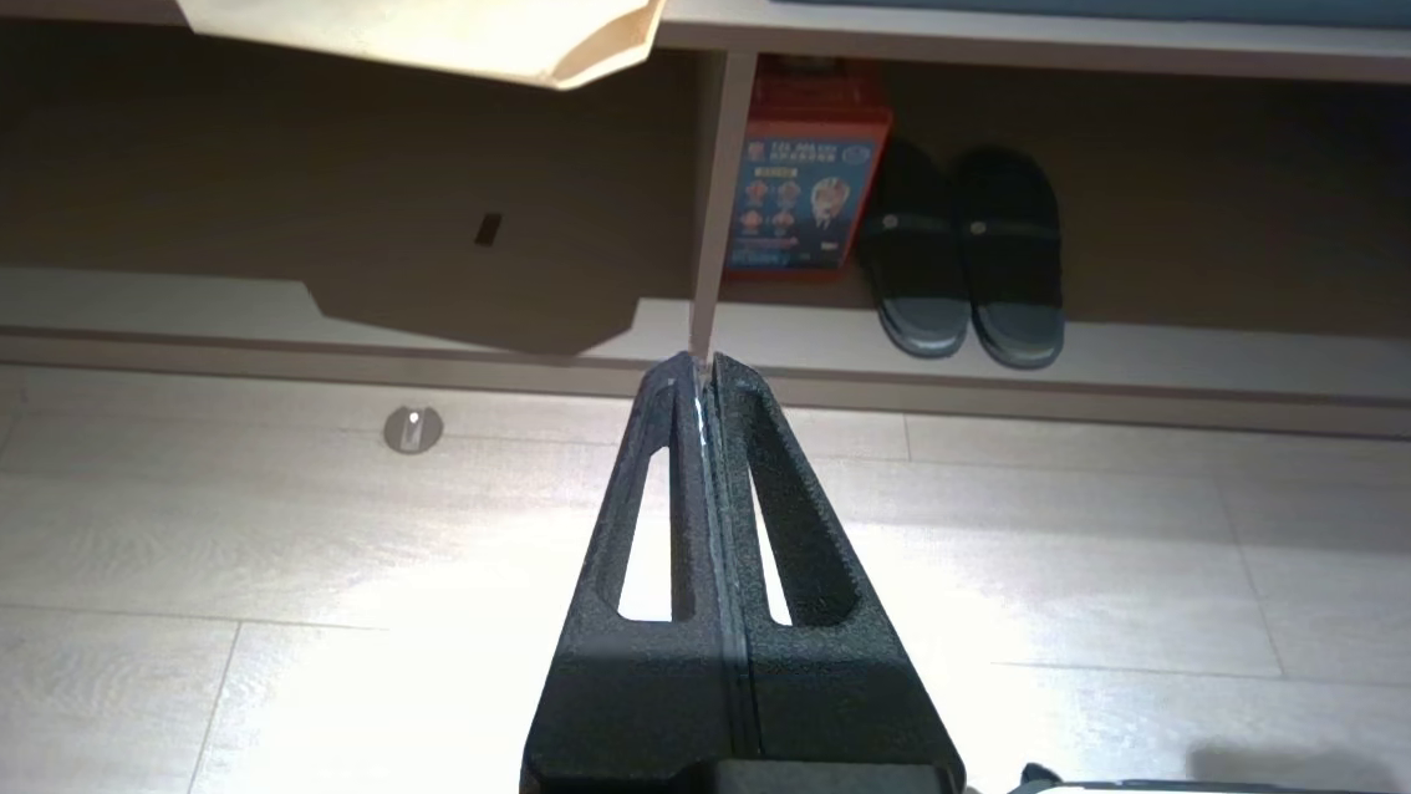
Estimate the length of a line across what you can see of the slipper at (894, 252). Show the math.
Physical size ≈ 10.0 cm
Edge pixels: (856, 258), (957, 243)
Apparent size = √((957 - 856)² + (258 - 243)²) = 102 px
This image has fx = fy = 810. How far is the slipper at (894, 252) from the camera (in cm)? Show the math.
Depth = focal length · physical size / apparent size = 810 · 10.0 / 102 = 79.4 cm
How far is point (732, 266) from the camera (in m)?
0.802
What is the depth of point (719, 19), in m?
0.477
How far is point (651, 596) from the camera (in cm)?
72.4
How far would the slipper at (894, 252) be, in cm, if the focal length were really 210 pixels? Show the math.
Depth = focal length · physical size / apparent size = 210 · 10.0 / 102 = 20.6 cm
